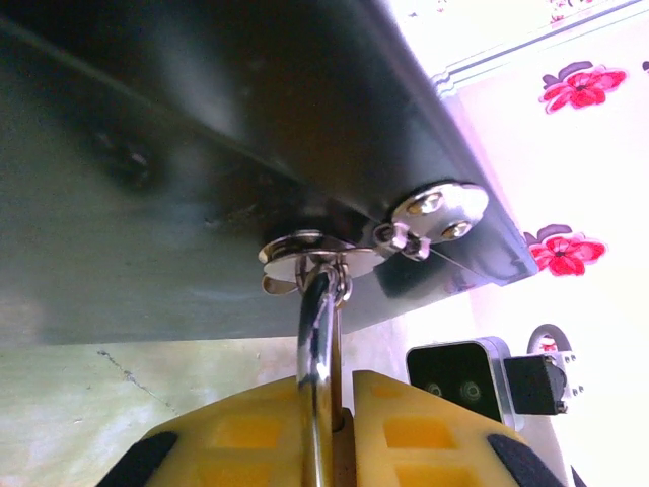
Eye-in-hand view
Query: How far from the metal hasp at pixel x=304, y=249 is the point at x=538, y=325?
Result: 650 mm.
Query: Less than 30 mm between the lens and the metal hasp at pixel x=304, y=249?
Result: No.
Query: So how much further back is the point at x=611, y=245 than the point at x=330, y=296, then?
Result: 522 mm.
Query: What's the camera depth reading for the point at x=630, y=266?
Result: 571 mm.
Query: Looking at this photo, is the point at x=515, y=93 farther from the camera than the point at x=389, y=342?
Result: Yes.
